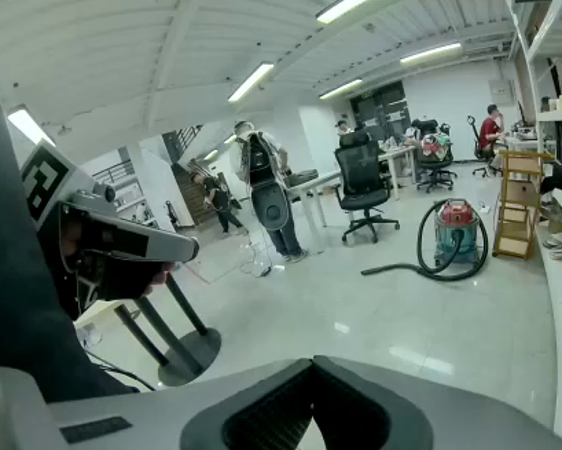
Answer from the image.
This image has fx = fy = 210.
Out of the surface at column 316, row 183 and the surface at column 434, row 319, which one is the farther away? The surface at column 316, row 183.
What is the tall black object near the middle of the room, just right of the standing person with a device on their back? An office chair
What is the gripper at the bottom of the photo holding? Nothing
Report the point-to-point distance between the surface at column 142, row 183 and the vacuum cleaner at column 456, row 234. 4.99 m.
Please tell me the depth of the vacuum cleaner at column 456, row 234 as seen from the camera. 1.15 m.
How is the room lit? It is brightly lit by long ceiling lights, which reflect off the shiny floor.
